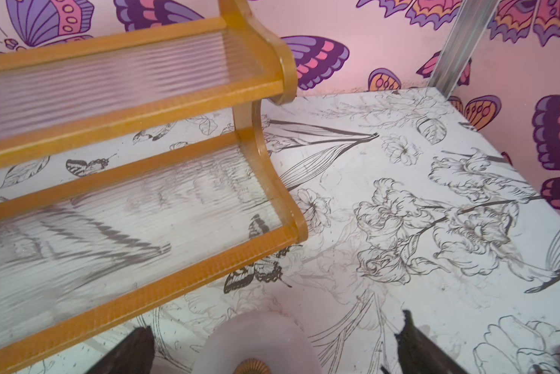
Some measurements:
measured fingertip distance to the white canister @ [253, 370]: 0.051 meters
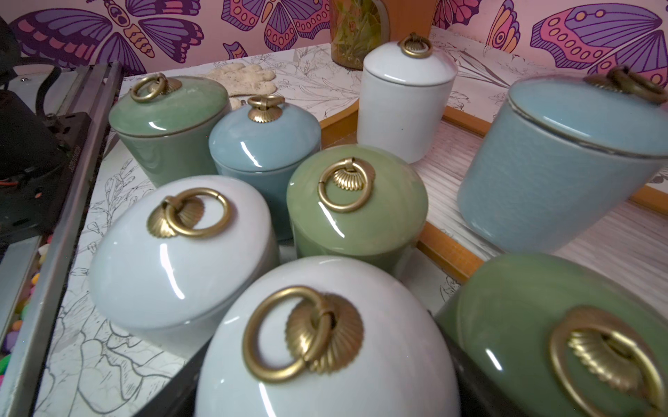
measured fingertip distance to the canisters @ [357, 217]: 0.048 meters
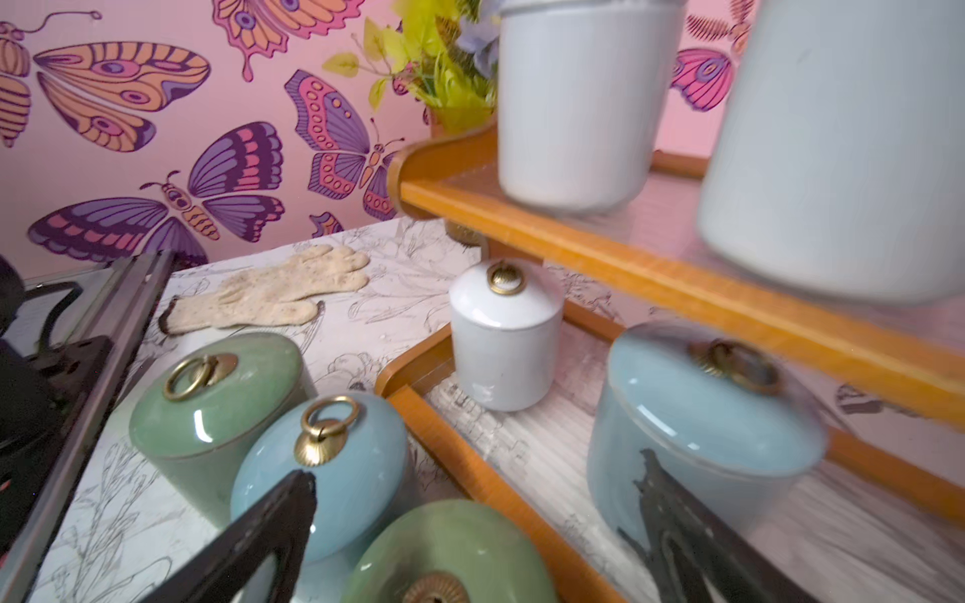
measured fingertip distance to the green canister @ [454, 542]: 0.041 meters
